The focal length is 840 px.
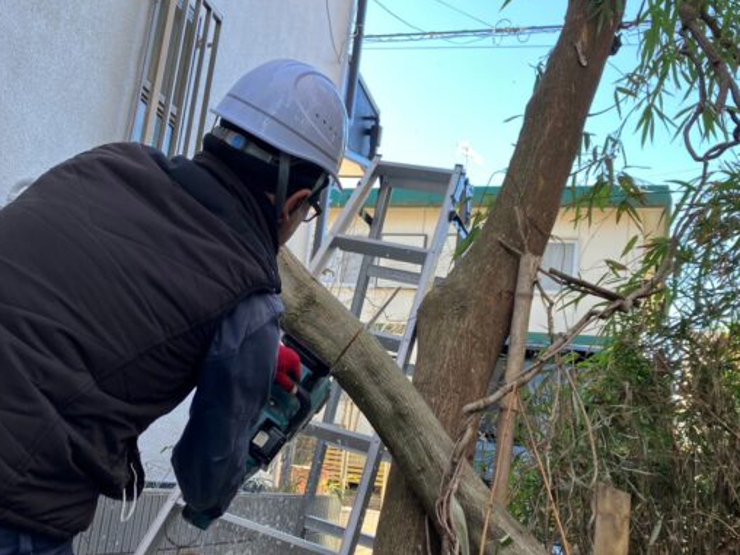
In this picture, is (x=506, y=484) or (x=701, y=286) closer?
(x=506, y=484)

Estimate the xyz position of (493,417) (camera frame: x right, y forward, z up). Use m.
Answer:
(0.44, 3.01, -0.50)

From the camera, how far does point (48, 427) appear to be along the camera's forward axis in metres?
1.37

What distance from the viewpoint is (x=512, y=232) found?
2817 mm

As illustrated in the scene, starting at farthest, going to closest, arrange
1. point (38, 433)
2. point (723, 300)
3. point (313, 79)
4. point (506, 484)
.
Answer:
point (723, 300)
point (506, 484)
point (313, 79)
point (38, 433)

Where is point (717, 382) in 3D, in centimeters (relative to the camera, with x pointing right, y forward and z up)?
(113, 277, -34)

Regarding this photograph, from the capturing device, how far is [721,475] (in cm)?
267

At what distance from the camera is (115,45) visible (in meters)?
4.12

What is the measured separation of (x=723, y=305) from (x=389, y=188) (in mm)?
1550

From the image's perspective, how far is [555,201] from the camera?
288cm

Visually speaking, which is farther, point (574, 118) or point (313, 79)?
point (574, 118)

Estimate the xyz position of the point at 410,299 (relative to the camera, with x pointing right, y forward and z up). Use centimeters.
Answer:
(46, 973, -25)

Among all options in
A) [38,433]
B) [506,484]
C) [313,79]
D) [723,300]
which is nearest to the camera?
[38,433]

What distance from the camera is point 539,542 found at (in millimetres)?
2631

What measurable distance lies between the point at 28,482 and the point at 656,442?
6.83ft

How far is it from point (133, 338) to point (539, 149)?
1809 mm

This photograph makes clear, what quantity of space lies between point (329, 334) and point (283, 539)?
90 centimetres

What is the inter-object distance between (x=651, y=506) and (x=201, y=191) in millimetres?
1876

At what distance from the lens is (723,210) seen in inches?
116

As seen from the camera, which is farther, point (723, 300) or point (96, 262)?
point (723, 300)

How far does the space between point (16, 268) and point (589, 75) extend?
6.95 ft

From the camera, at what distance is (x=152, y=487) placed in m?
4.44

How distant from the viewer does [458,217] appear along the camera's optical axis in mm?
3658
